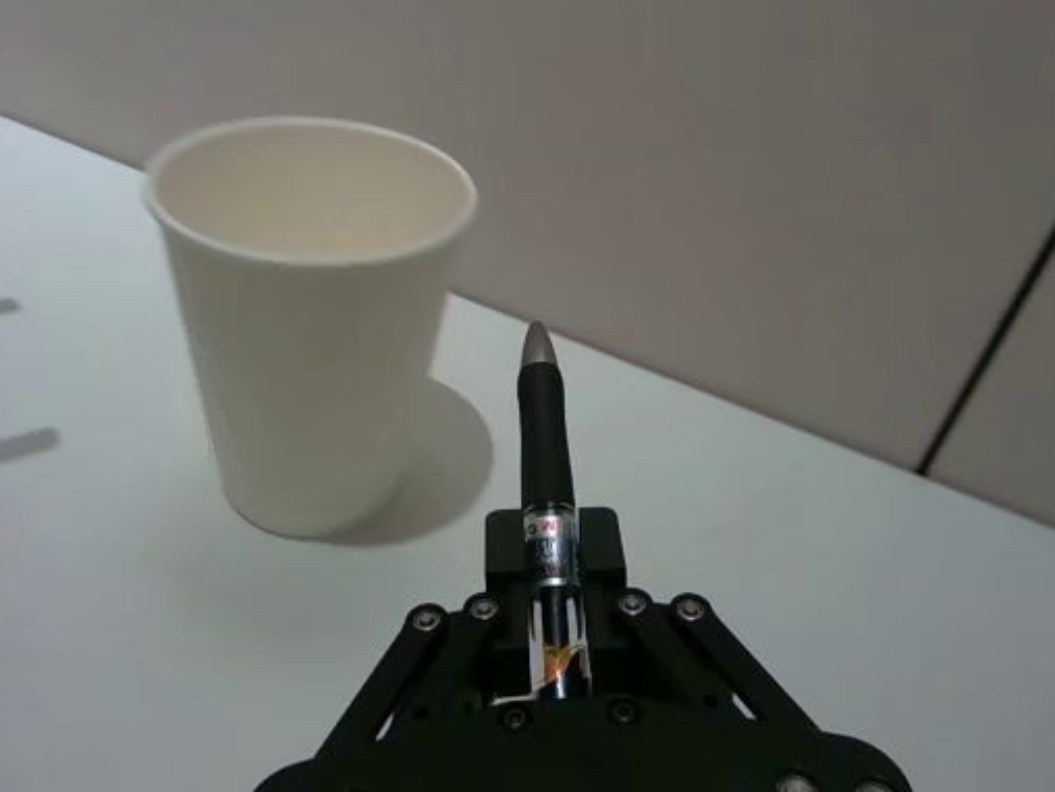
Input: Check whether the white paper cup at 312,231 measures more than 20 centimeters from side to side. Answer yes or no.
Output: no
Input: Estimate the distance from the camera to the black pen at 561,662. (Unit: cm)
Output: 14.9 centimeters
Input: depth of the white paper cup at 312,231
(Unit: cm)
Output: 27.7 centimeters
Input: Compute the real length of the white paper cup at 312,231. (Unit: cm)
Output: 12.9 centimeters
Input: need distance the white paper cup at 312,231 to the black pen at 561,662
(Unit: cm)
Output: 17.5 centimeters
